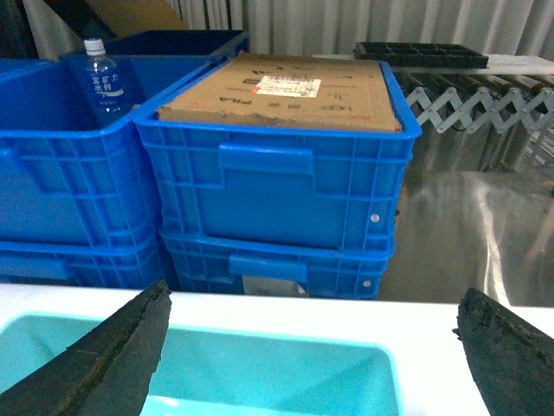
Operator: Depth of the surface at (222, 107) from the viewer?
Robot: 44.1 cm
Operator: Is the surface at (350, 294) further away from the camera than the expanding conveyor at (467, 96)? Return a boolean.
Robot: false
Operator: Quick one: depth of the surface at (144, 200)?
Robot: 44.1 cm
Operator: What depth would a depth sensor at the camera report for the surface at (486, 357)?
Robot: 8.8 cm
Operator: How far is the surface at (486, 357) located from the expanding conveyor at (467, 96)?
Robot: 122.0 cm
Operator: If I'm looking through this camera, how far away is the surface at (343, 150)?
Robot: 36.4 cm
